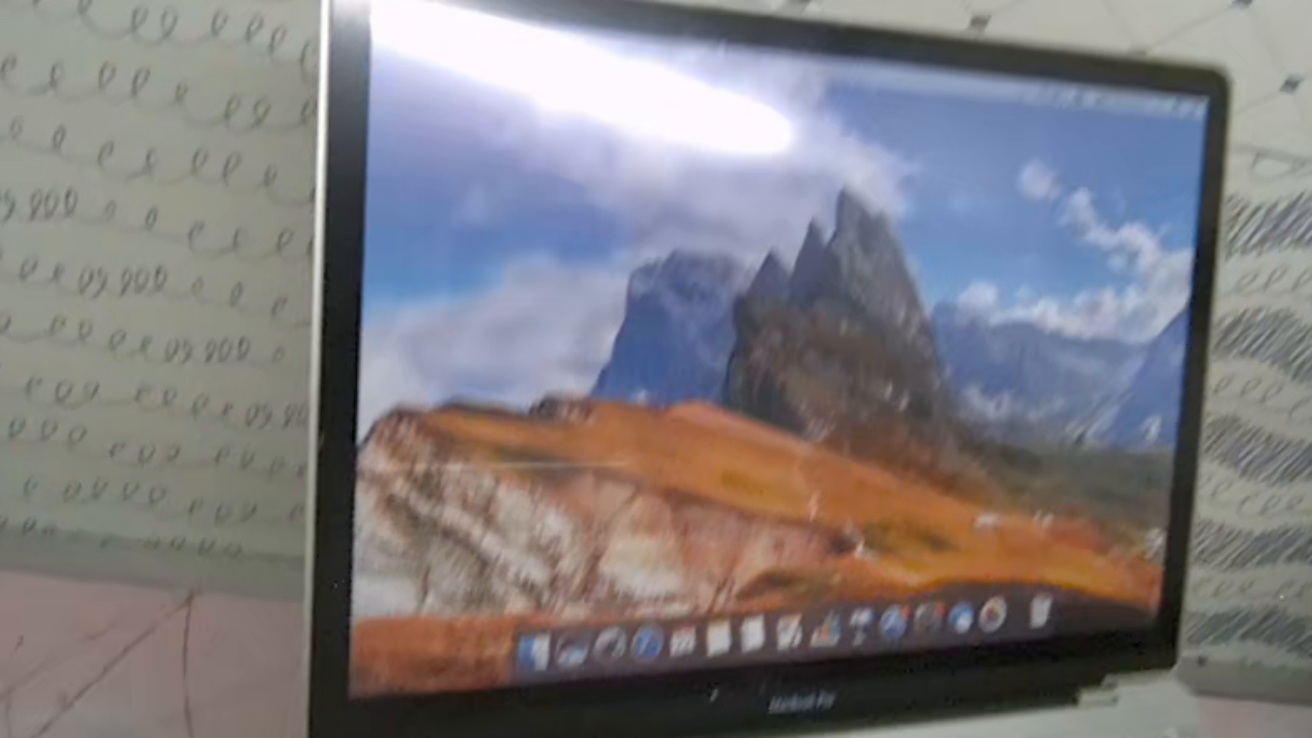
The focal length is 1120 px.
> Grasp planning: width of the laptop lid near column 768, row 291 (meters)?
0.206 m
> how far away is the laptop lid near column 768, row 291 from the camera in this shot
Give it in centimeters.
34.1 cm
